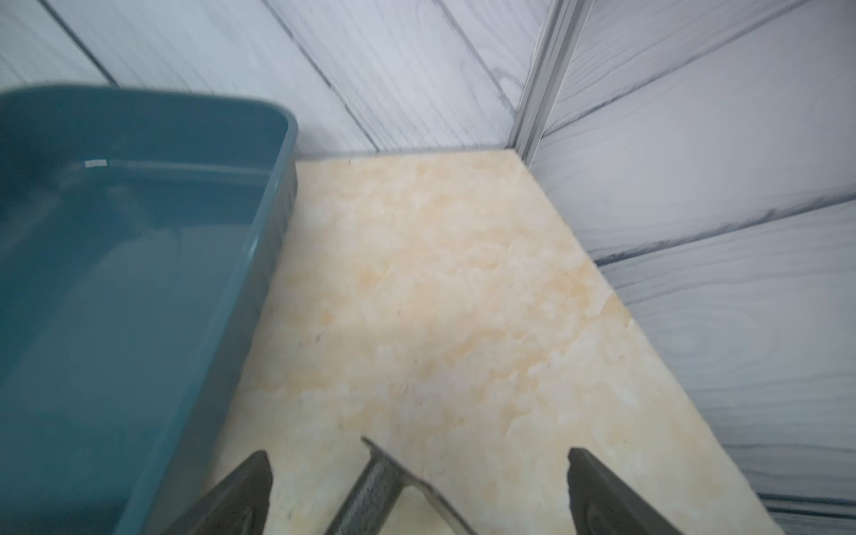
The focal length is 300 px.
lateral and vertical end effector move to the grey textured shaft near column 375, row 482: left: 2 centimeters; down: 5 centimeters
